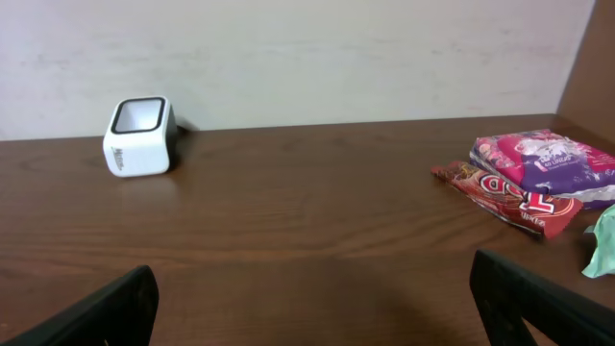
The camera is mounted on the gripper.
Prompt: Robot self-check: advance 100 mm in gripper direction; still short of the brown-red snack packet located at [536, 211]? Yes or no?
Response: Yes

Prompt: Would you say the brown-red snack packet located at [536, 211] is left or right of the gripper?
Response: right

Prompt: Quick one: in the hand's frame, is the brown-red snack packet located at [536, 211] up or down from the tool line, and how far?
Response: 96 mm down

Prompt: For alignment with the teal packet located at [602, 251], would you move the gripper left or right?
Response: right

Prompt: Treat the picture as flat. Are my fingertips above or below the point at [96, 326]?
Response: Above

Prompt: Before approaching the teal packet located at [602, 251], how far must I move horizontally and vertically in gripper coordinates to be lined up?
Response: 273 mm right / 113 mm down

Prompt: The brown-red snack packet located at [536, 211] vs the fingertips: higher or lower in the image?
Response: Higher

